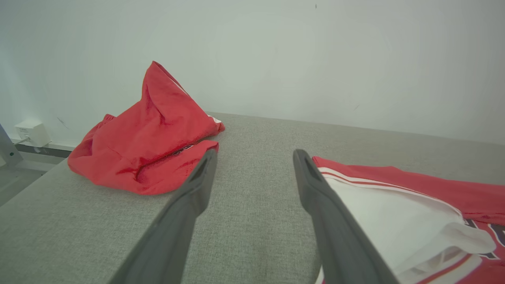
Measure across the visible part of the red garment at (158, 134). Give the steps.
Real span ≈ 17.3 cm
Edge pixels: (110, 187), (191, 98)
Apparent span = sqrt((191 - 110)^2 + (187 - 98)^2) = 120 px
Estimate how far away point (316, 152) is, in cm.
31.3
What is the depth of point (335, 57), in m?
0.518
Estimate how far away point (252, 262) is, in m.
0.170
